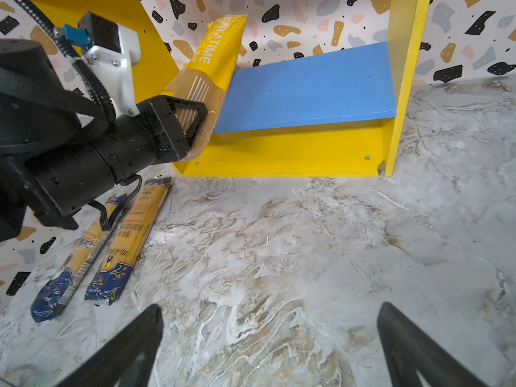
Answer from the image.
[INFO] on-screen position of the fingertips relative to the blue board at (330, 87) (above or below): below
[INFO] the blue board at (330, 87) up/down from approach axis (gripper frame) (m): up 0.063
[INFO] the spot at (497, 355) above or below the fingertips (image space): below
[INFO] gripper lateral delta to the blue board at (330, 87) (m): right 0.112
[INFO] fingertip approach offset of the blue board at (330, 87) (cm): 36.2
